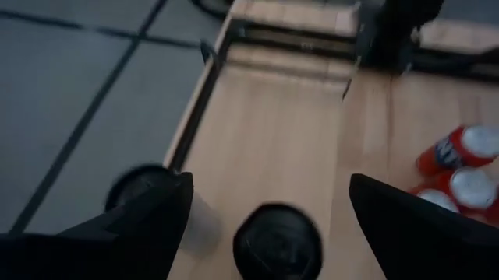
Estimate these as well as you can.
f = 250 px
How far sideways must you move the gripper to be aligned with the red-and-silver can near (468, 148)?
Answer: I'd say 30.6 centimeters to the right.
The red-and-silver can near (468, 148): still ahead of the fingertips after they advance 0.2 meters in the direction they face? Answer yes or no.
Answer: Yes.
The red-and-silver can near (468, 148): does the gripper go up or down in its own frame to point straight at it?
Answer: It's down.
